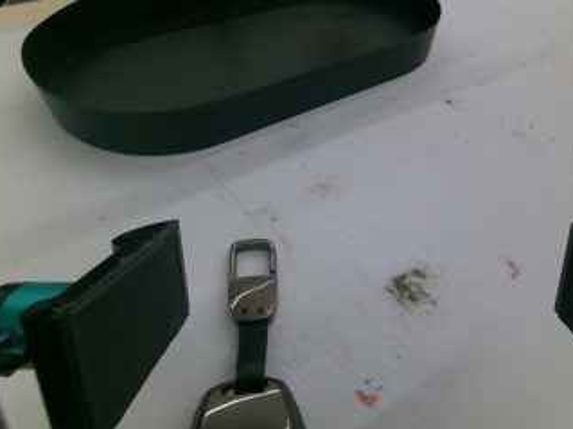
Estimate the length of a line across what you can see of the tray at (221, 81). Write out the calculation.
Real span ≈ 23.7 cm
Edge pixels: (31, 78), (396, 78)
Apparent span = 396 - 31 = 365 px
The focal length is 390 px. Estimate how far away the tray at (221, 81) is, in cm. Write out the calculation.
Depth = focal length · real span / apparent span = 390 · 23.7 / 365 = 25.3 cm
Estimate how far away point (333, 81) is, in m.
0.256
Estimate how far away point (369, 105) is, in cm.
27.3
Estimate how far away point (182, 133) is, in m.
0.217
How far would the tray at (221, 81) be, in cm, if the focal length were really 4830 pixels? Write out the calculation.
Depth = focal length · real span / apparent span = 4830 · 23.7 / 365 = 313.6 cm
